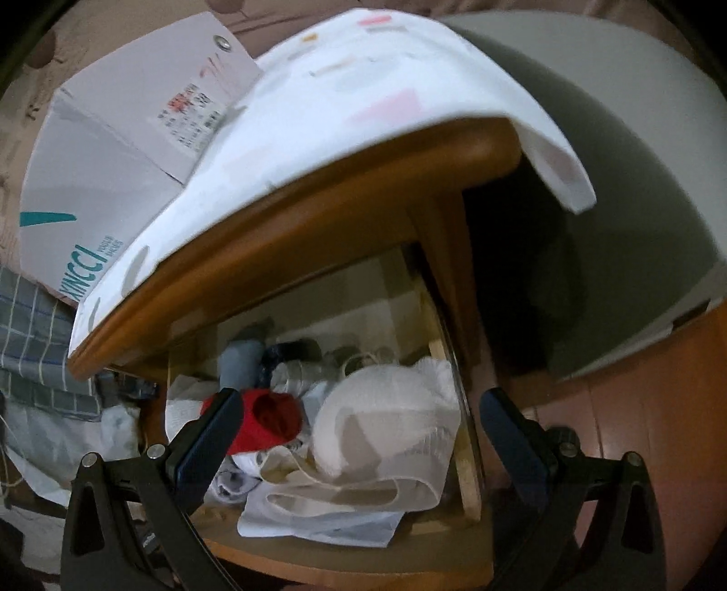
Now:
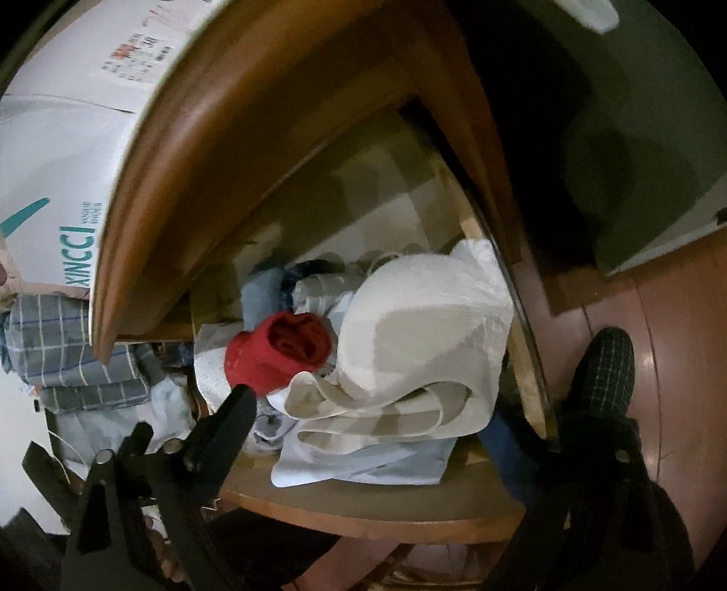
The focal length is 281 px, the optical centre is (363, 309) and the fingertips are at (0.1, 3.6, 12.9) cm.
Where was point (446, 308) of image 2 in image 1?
[406, 415]
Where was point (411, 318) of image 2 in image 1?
[376, 419]
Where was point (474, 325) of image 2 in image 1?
[427, 432]
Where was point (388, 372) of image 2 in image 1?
[353, 458]
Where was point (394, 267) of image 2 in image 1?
[367, 373]
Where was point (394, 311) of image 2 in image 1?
[363, 411]
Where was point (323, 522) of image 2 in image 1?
[282, 569]
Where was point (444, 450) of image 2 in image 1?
[392, 522]
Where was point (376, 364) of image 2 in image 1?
[344, 450]
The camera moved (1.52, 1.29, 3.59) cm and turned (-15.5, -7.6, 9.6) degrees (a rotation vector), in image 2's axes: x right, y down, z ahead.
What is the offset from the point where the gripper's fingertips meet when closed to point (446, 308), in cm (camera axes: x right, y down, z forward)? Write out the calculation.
Same point in image 1: (406, 415)
Lens distortion: too large to triangulate
Estimated depth: about 13.3 cm
Right of the camera: about 4.1 cm
Down from the camera: about -0.1 cm
Offset = (right, down, depth) - fingertips = (4.1, -0.1, 13.3) - (0.1, 3.6, 12.9) = (4.0, -3.7, 0.4) cm
Between the fingers? no
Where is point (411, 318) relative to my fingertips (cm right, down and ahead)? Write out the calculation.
Same point in image 1: (376, 419)
Lens distortion: too large to triangulate
Estimated depth: about 14.0 cm
Right of the camera = (x - centre x) * depth / focal length = (411 - 363) * 14.0 / 281 = 2.4 cm
Down from the camera = (y - centre y) * depth / focal length = (318 - 309) * 14.0 / 281 = 0.4 cm
Offset = (right, down, depth) - fingertips = (2.4, 0.4, 14.0) - (0.1, 3.6, 12.9) = (2.3, -3.2, 1.1) cm
Between the fingers? no
